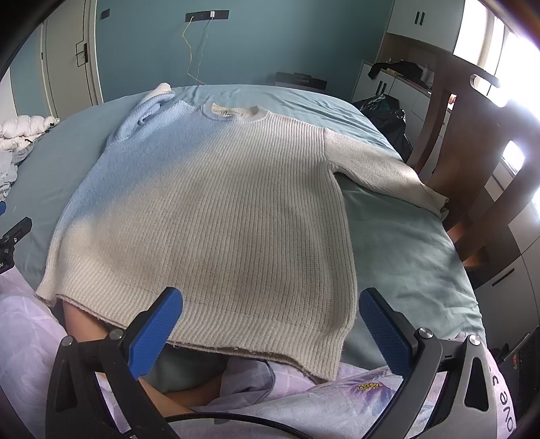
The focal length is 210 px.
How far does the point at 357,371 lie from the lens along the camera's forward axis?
7.26 inches

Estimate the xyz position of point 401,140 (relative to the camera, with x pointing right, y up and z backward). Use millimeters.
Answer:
(628, 444, -795)

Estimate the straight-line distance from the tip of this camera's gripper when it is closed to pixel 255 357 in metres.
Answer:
0.11

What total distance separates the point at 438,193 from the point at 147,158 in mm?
724

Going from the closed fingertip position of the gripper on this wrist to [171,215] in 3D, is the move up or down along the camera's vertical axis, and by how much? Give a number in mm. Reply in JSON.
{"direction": "up", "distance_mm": 60}

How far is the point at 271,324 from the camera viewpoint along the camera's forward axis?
0.709ft

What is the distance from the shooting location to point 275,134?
45.9 centimetres

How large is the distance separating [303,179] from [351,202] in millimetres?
96

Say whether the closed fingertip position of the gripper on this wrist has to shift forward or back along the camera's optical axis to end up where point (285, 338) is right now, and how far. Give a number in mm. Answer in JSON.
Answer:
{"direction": "forward", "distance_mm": 76}

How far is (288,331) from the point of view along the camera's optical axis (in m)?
0.21

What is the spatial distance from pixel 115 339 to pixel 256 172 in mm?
341

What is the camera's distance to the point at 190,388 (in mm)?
175

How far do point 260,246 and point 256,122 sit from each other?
379mm

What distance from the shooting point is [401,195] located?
39.0cm

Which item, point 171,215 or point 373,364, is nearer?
point 373,364

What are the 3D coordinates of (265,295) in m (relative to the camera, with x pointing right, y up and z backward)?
(-0.007, -0.074, -0.235)

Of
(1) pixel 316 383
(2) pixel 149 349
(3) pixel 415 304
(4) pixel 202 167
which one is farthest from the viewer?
(4) pixel 202 167

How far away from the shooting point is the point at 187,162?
1.157 ft

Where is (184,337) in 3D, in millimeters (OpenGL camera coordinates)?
(-94, -113, -190)

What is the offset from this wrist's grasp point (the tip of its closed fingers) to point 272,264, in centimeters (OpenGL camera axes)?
(0.0, -0.4, -13.1)

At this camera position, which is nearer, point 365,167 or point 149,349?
point 149,349

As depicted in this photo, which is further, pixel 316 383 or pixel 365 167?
pixel 365 167

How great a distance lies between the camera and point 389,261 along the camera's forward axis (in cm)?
29.5

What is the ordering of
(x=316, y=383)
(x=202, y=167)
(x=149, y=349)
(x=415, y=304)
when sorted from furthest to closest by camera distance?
(x=202, y=167)
(x=415, y=304)
(x=316, y=383)
(x=149, y=349)

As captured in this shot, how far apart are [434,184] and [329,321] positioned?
0.51 meters

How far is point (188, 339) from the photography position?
0.19m

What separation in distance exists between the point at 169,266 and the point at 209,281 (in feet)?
0.18
